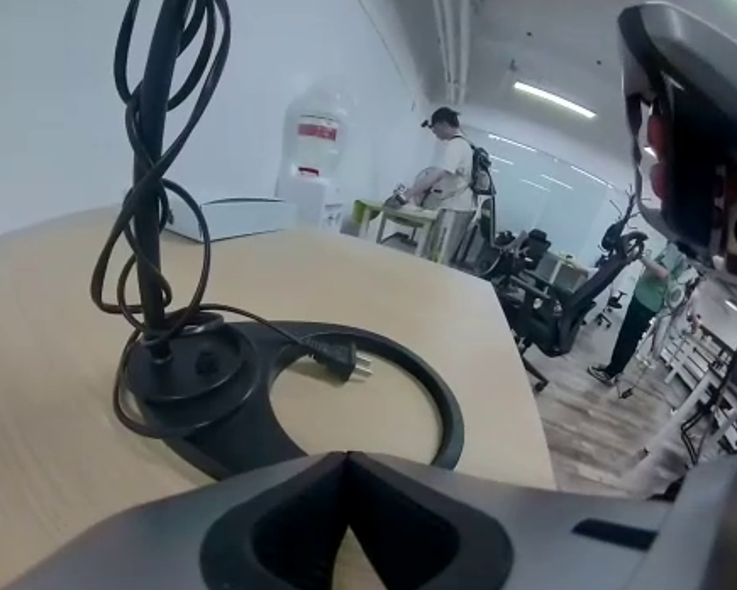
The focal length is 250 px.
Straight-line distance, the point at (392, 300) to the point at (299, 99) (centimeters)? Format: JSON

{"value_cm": 131.4}

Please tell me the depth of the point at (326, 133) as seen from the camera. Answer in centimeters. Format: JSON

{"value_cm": 114.3}

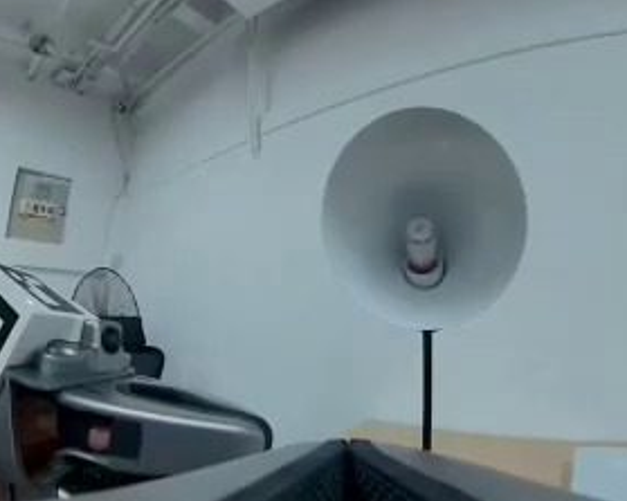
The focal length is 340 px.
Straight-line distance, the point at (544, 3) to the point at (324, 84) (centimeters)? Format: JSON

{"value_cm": 103.8}

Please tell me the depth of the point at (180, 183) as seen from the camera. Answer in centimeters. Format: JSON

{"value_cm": 227.4}

